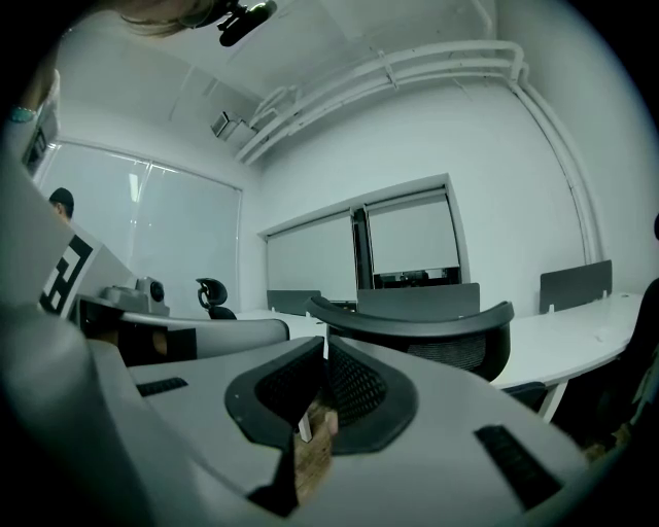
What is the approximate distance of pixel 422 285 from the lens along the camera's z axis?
3.589 ft

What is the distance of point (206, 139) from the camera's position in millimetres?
1367

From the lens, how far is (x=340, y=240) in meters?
1.452

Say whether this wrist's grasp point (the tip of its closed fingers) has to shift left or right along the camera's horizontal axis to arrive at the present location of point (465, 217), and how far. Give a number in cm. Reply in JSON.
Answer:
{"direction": "right", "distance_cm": 88.1}

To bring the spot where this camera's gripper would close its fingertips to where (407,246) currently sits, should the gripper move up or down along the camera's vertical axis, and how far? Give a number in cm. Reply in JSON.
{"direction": "up", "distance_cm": 16.5}

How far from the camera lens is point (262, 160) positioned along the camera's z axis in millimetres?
2051

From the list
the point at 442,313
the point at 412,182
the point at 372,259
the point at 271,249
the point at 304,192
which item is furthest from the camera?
the point at 271,249

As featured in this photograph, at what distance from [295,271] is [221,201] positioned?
1248 millimetres

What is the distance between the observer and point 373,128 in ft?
3.808

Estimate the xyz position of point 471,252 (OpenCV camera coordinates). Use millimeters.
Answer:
(877, -48, 761)

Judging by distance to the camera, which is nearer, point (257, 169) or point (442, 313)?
point (442, 313)

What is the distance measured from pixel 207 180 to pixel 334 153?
1496 mm

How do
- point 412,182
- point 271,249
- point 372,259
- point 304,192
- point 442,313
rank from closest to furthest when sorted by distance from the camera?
point 442,313 → point 412,182 → point 372,259 → point 304,192 → point 271,249

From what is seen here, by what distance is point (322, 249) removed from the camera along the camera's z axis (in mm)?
1553

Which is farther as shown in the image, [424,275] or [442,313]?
[424,275]

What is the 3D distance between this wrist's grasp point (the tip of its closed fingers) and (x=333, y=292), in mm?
1379

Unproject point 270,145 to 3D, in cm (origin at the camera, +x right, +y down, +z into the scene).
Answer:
(-72.6, -142.6, 160.5)

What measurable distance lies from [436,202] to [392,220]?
38.4cm

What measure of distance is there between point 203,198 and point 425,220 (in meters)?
2.251

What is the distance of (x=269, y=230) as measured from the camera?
187.3 centimetres

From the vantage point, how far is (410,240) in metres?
1.155

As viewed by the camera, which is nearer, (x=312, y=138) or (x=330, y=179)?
(x=330, y=179)

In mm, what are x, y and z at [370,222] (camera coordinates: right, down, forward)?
(370, -337, 1344)

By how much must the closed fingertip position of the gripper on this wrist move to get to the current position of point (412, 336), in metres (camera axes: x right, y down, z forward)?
(0.080, 0.013, 0.012)

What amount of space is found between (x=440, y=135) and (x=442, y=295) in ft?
3.930

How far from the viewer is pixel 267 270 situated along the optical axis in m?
2.025

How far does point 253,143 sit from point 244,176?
18.99 inches
